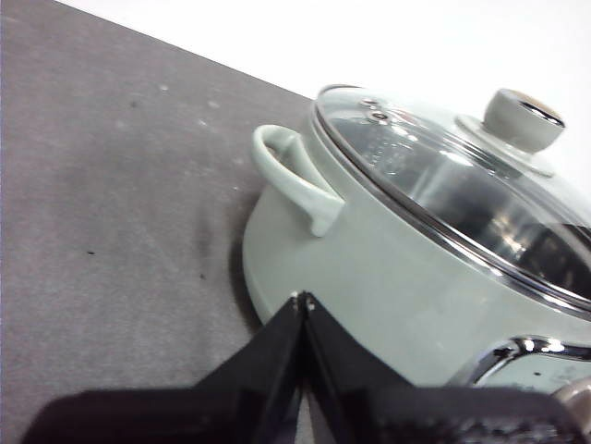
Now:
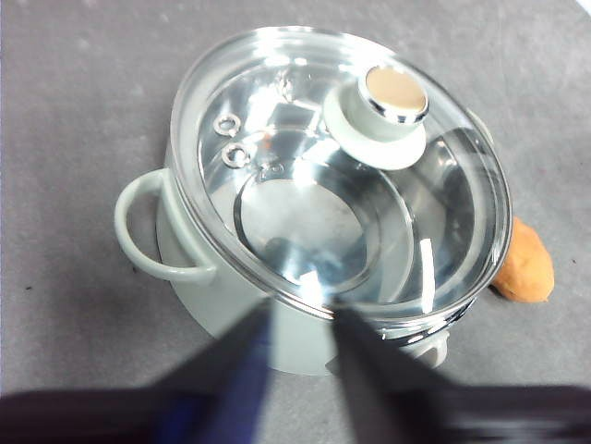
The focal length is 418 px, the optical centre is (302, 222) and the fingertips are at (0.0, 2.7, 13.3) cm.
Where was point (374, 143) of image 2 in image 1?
[512, 148]
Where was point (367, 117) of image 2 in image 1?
[513, 114]
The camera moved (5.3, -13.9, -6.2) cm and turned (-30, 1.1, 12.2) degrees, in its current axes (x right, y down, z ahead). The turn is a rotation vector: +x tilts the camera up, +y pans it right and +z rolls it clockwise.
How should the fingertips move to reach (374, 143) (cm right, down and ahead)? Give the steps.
In image 1: (512, 148)
Lens distortion: small
Corrected for the turn = (512, 148) rotated by (30, -1.1, -12.2) degrees = (513, -189)
Parallax in y = -189 - 143 = -332 px
Pixels from centre = -189 - 222 = -411 px
Depth = (focal length × move down - pixels from centre × move ahead) / parallax = (418 × (-13.9) - (-411) × (-6.2)) / (-332) = (-5810.2 - 2548.2) / (-332) = -8358.4 / (-332) = 25.2 cm
Right of the camera = (x - centre x) × depth / focal length = (374 - 302) × 25.2 / 418 = 4.3 cm
Down from the camera = (y - centre y) × depth / focal length = (143 - 222) × 25.2 / 418 = -4.8 cm
Offset = (right, down, depth) - fingertips = (4.3, -4.8, 25.2) - (0.0, 2.7, 13.3) = (4.3, -7.5, 11.9) cm
Is that point where the fingertips would close? no
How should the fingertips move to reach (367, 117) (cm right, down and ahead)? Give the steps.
In image 1: (513, 114)
Lens distortion: small
Corrected for the turn = (513, 114) rotated by (30, -1.1, -12.2) degrees = (517, -252)
Parallax in y = -252 - 117 = -369 px
Pixels from centre = -252 - 222 = -474 px
Depth = (focal length × move down - pixels from centre × move ahead) / parallax = (418 × (-13.9) - (-474) × (-6.2)) / (-369) = (-5810.2 - 2938.8) / (-369) = -8749 / (-369) = 23.7 cm
Right of the camera = (x - centre x) × depth / focal length = (367 - 302) × 23.7 / 418 = 3.7 cm
Down from the camera = (y - centre y) × depth / focal length = (117 - 222) × 23.7 / 418 = -6.0 cm
Offset = (right, down, depth) - fingertips = (3.7, -6.0, 23.7) - (0.0, 2.7, 13.3) = (3.7, -8.7, 10.4) cm
Is that point where the fingertips would close? no
